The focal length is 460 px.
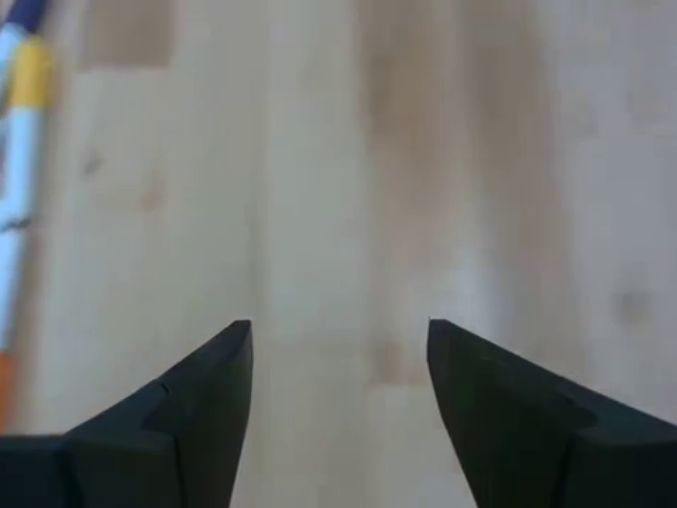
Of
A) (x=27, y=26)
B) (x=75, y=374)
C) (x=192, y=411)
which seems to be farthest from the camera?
(x=27, y=26)

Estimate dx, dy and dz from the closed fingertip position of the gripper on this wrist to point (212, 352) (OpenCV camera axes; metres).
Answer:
(-0.025, 0.000, -0.024)

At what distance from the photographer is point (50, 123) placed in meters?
0.202

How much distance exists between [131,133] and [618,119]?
0.703 feet

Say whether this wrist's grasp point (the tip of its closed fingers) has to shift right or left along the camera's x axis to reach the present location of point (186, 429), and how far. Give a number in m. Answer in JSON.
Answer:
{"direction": "left", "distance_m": 0.021}

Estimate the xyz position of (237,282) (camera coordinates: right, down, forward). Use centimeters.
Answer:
(-4.2, 1.2, 18.7)

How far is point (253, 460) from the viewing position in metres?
0.172

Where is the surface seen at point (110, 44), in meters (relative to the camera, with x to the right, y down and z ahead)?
(-0.110, -0.101, 0.212)

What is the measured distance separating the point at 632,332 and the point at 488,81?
0.119m

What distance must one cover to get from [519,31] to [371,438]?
19.0cm

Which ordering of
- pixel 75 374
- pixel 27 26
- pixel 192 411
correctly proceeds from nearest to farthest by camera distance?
pixel 192 411
pixel 75 374
pixel 27 26

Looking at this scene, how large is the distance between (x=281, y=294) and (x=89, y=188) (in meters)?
0.099

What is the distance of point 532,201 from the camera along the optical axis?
0.198 metres

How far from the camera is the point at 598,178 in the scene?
201 mm

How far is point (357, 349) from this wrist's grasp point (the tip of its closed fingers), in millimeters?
76

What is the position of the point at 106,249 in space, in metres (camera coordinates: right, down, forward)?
(-0.100, -0.002, 0.189)

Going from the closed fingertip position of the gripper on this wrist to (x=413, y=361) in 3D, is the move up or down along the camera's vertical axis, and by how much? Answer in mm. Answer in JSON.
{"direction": "down", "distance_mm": 23}

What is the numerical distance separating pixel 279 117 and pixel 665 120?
0.165m

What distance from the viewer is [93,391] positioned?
0.176 metres

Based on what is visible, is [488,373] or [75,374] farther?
[75,374]

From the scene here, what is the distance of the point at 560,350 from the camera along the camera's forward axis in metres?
0.185

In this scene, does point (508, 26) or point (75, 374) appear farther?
point (508, 26)

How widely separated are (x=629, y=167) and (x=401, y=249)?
0.336 ft

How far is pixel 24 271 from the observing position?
18.6 centimetres

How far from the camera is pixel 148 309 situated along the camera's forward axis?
0.603 feet

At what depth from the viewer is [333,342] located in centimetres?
18.3

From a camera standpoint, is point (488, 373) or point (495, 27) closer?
point (488, 373)
